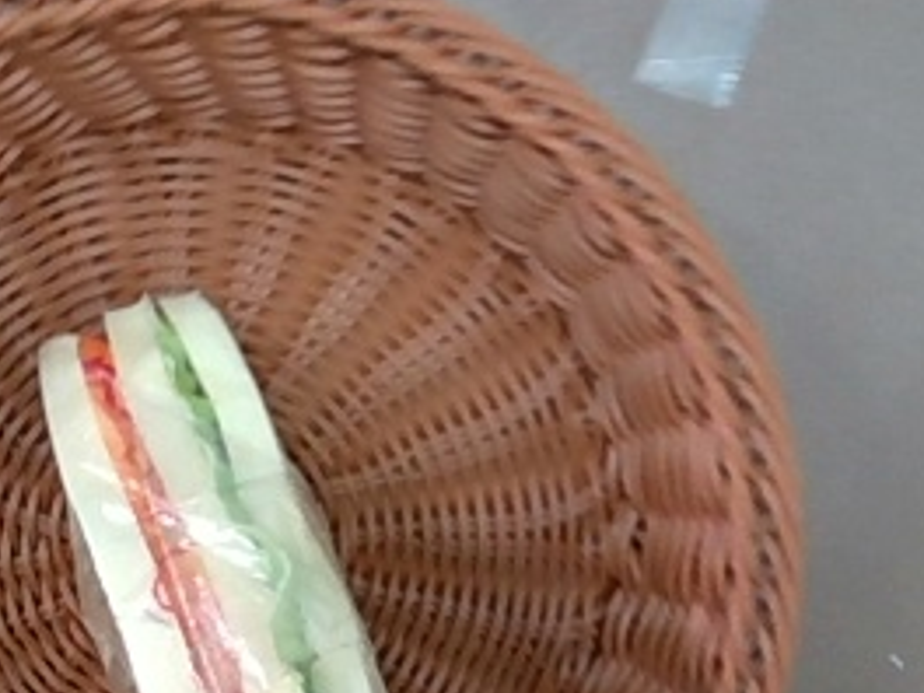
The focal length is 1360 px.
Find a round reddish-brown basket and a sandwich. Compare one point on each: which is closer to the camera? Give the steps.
Round reddish-brown basket: pixel (491, 320), depth ~ 35.5 cm
Sandwich: pixel (243, 649), depth ~ 28.0 cm
Depths: 28.0 < 35.5
Answer: sandwich
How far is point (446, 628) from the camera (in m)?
0.371
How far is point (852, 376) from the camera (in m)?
0.363
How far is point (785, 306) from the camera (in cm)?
36.2
